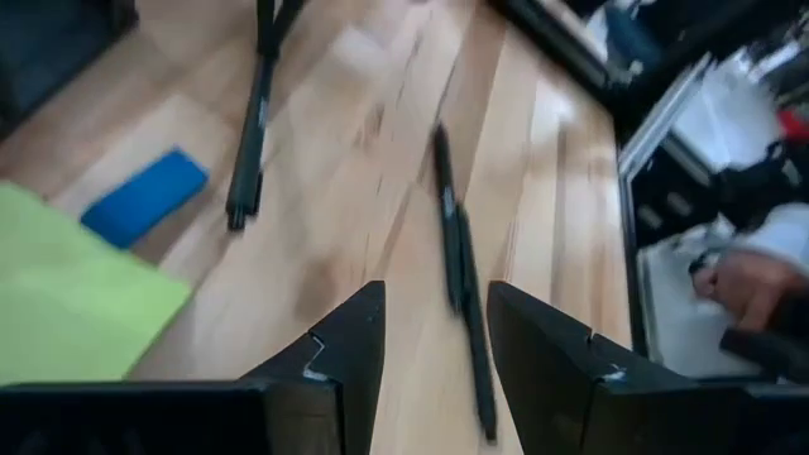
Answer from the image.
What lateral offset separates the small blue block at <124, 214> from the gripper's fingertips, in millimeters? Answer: Left by 123 mm
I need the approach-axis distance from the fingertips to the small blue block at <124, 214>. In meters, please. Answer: Around 0.058 m
